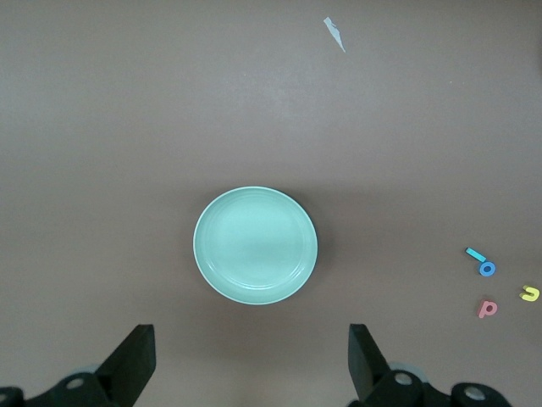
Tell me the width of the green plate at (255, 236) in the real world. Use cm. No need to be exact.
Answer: 20 centimetres.
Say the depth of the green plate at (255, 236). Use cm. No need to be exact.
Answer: 54 centimetres.
